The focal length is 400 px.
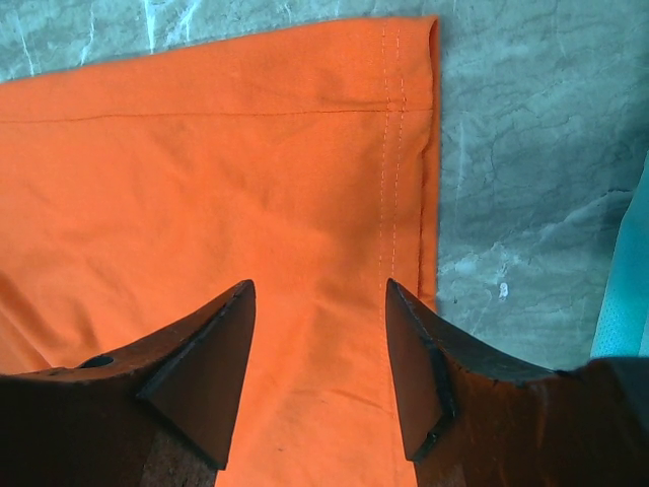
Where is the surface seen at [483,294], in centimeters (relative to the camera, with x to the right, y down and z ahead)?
(6.7, 2.4, 17.8)

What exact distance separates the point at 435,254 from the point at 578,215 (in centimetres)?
5.7

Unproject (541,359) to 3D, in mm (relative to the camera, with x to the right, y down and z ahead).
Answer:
(96, 54, 181)

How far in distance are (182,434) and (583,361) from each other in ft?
0.565

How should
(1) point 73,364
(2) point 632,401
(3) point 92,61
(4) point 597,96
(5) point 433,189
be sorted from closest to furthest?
(2) point 632,401
(4) point 597,96
(5) point 433,189
(3) point 92,61
(1) point 73,364

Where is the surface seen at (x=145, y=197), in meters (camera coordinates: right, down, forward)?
(-0.101, -0.024, 0.214)

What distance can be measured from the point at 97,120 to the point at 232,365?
0.161 meters

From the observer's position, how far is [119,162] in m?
0.211

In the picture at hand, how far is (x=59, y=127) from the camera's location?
0.214 meters

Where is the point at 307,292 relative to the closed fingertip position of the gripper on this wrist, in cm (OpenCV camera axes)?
(-0.8, 0.8, 5.7)

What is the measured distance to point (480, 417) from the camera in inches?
2.07

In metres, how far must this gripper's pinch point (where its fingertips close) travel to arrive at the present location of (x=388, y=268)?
0.049

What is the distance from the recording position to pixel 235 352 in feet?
0.394

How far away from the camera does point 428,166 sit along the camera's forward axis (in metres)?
0.162

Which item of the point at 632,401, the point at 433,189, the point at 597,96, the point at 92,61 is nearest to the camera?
the point at 632,401

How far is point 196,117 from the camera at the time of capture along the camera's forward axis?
0.186m

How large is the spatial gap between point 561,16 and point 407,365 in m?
0.123

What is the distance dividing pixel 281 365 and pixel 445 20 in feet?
0.625

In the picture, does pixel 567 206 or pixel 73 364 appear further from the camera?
pixel 73 364

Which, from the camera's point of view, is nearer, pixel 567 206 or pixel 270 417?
pixel 567 206

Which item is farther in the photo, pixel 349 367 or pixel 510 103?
pixel 349 367

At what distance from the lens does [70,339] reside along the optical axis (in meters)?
0.288

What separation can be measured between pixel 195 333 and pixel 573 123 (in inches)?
5.60

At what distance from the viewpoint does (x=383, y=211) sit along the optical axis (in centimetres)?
17.5

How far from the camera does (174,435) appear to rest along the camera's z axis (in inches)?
2.98

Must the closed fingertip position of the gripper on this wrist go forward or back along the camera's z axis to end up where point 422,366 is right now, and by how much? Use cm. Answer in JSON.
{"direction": "back", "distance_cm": 6.4}

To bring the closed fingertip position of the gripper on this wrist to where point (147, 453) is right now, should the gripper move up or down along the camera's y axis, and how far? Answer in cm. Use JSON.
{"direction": "down", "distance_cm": 1.8}
